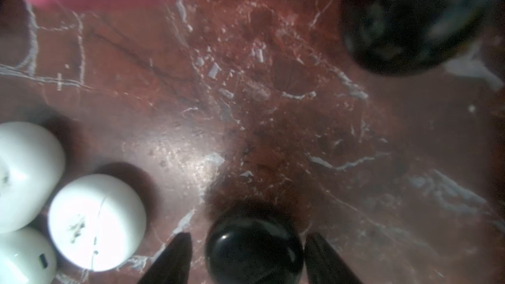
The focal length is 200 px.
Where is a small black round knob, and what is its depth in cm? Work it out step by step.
Location: (254, 246)
Endpoints: (215, 281), (294, 228)
Size in pixels = √((294 − 215)² + (281 − 228)²) = 95 px
True size ≈ 4.5 cm
Distance from the camera = focal length × true size ÷ size in pixels = 200 × 4.5 ÷ 95 = 9.5 cm
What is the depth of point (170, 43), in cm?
9.9
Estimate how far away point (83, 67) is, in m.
0.108
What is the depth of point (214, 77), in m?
0.099
